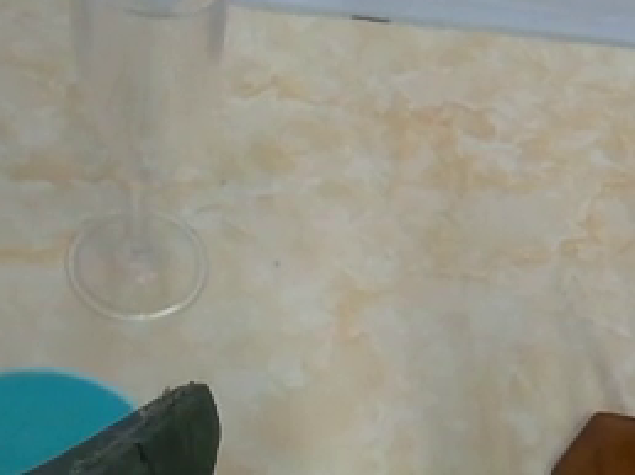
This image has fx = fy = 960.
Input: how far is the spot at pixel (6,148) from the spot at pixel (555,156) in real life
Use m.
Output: 0.325 m
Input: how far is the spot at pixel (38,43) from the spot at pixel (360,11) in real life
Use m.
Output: 0.202 m
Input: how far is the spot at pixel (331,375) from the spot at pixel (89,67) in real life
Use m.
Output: 0.210 m
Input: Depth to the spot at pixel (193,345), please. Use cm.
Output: 50.5 cm
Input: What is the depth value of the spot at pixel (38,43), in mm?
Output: 590 mm
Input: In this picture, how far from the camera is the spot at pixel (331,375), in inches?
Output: 20.0 in
